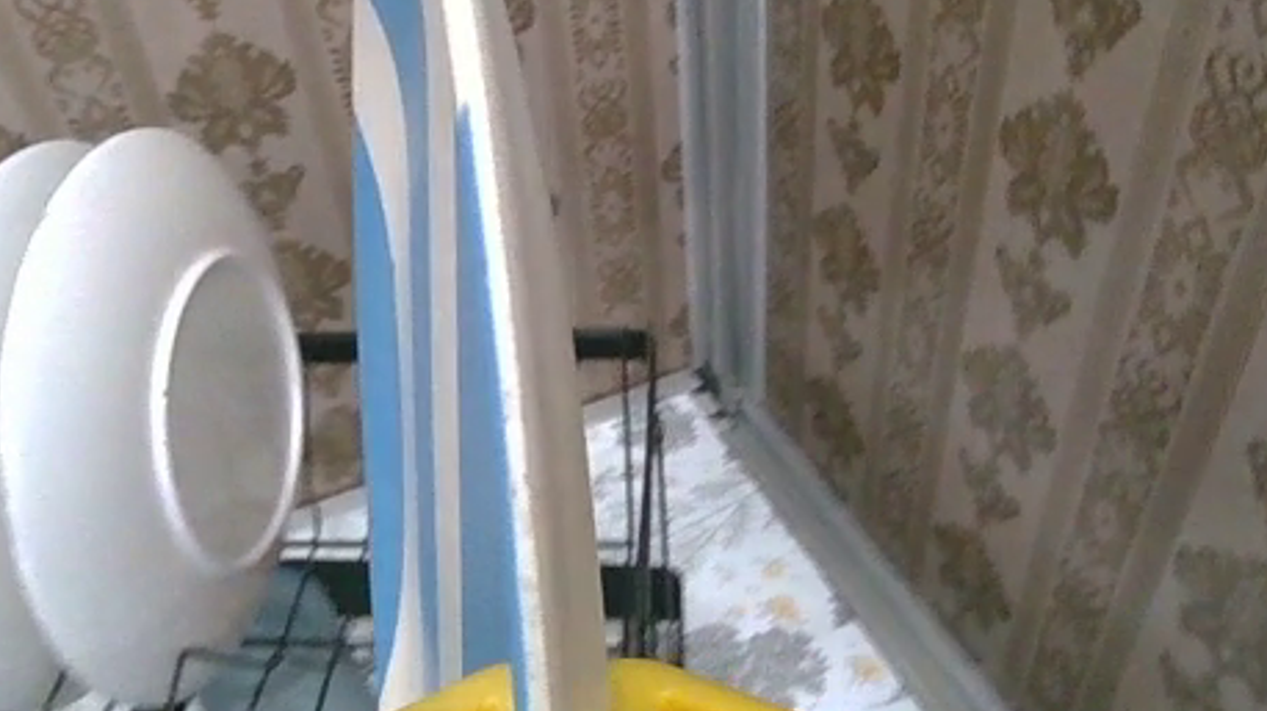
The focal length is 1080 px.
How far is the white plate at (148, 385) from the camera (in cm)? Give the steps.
Physical size ≈ 18.3 cm
Edge pixels: (149, 131), (149, 704)
Apparent size = 704 - 131 = 573 px
Distance = focal length × physical size / apparent size = 1080 × 18.3 / 573 = 34.5 cm
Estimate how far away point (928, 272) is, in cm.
56.2
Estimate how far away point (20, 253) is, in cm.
31.1
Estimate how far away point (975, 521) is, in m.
0.595
